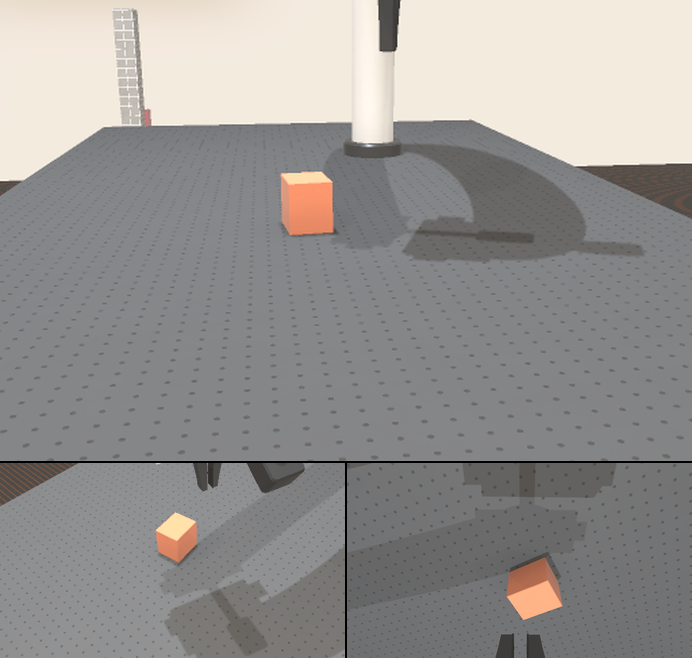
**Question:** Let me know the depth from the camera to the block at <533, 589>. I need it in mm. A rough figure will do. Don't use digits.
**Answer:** two hundred fifty-four millimetres

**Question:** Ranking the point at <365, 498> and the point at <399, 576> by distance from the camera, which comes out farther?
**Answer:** the point at <399, 576>

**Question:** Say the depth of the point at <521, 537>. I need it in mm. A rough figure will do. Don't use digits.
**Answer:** two hundred seventy-six millimetres

